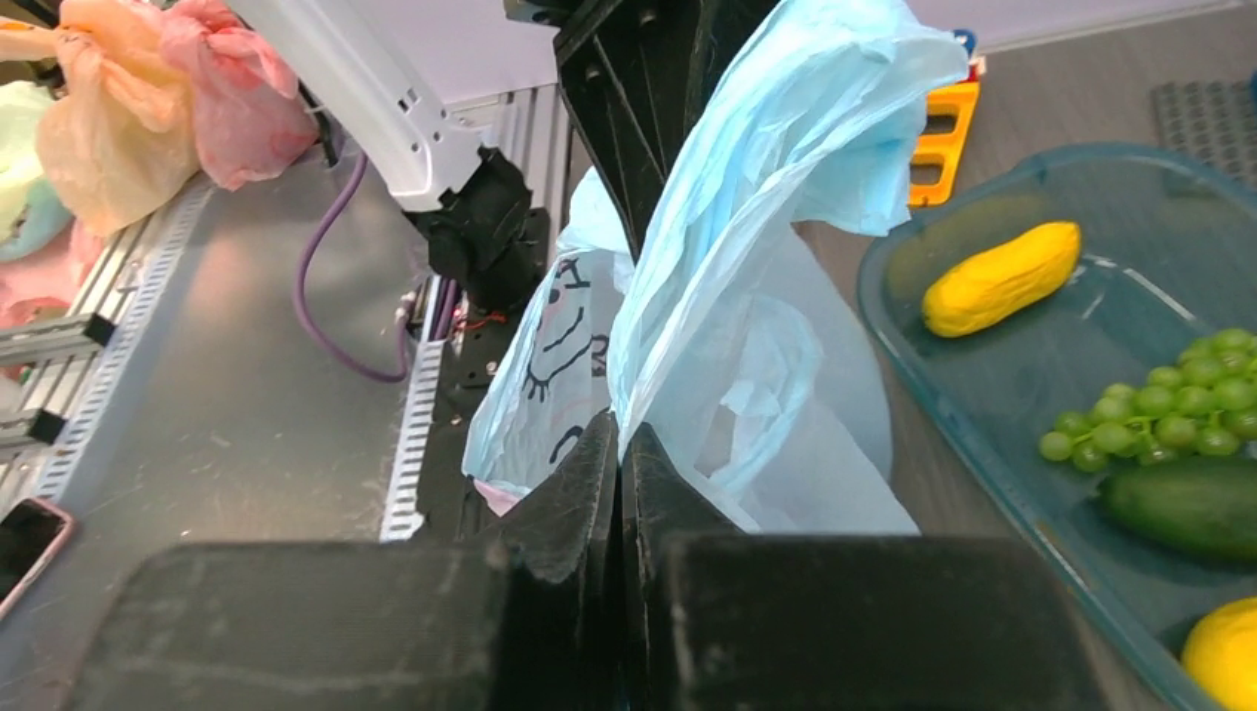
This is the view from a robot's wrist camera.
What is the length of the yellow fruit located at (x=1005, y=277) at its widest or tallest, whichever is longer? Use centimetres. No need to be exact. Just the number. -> 12
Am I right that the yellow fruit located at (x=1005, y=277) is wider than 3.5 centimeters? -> yes
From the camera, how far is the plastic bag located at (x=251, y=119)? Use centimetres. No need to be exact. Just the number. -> 72
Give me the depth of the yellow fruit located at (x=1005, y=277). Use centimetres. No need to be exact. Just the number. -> 45
